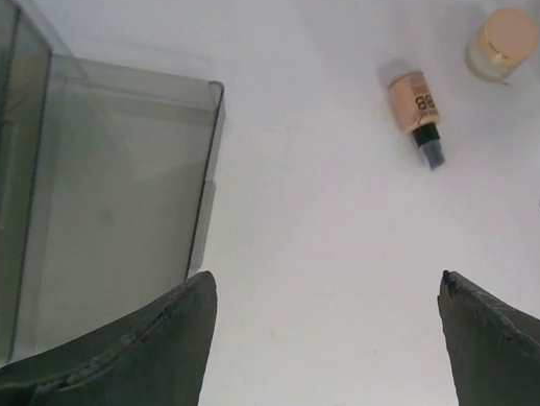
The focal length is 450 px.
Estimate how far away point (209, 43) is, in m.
0.42
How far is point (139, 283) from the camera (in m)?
0.38
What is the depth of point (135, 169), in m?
0.39
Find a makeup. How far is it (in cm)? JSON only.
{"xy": [416, 112], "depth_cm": 41.0}
